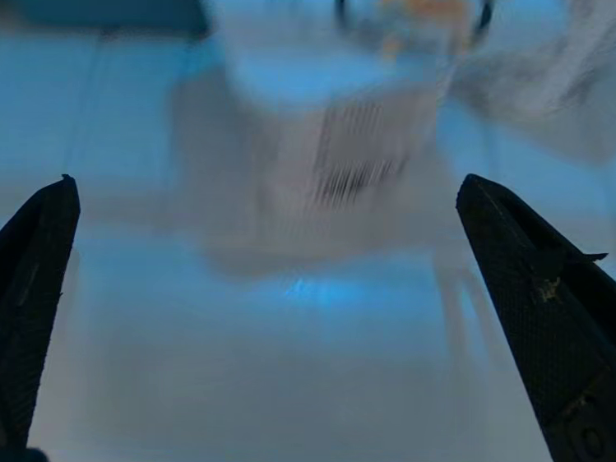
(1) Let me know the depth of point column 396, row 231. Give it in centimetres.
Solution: roughly 17.0 centimetres
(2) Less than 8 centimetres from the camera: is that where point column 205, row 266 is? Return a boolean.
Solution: false
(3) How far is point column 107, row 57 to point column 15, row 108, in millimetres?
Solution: roughly 38 millimetres
